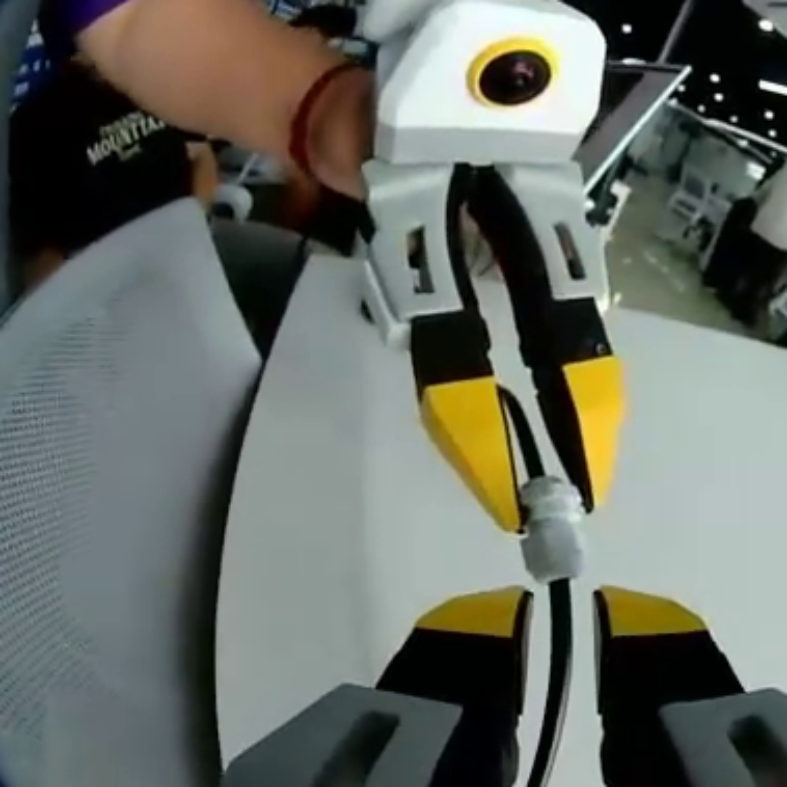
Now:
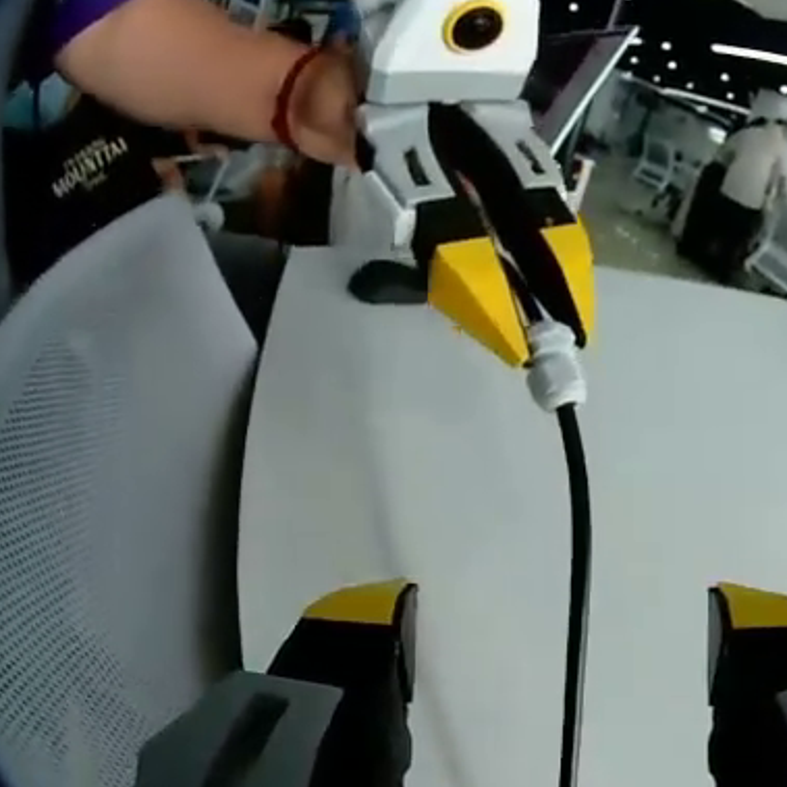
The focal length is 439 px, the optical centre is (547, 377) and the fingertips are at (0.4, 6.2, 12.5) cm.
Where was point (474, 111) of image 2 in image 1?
[510, 176]
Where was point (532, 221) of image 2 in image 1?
[557, 349]
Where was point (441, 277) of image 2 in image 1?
[431, 419]
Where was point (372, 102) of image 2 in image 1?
[380, 159]
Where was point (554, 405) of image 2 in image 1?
[548, 580]
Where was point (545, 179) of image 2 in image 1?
[582, 286]
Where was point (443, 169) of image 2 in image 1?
[454, 266]
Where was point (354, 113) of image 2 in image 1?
[360, 168]
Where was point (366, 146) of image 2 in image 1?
[368, 216]
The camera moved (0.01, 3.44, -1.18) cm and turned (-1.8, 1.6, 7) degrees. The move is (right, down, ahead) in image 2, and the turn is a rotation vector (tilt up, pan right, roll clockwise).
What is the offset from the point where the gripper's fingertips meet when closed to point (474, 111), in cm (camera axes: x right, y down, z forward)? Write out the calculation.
Match in image 1: (510, 176)
Lens distortion: too large to triangulate
Depth ≈ 17.7 cm
Right of the camera ≈ -3.4 cm
Down from the camera ≈ -12.5 cm
Offset = (right, down, depth) - fingertips = (-3.4, -12.5, 17.7) - (0.4, 6.2, 12.5) = (-3.8, -18.7, 5.2) cm
If I closed now, would that point be between the fingertips? no
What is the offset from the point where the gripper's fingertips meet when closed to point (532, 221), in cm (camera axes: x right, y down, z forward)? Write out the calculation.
Match in image 1: (557, 349)
Lens distortion: too large to triangulate
Depth ≈ 16.4 cm
Right of the camera ≈ -0.6 cm
Down from the camera ≈ -6.1 cm
Offset = (right, down, depth) - fingertips = (-0.6, -6.1, 16.4) - (0.4, 6.2, 12.5) = (-1.0, -12.3, 3.9) cm
If I closed now, would that point be between the fingertips? no
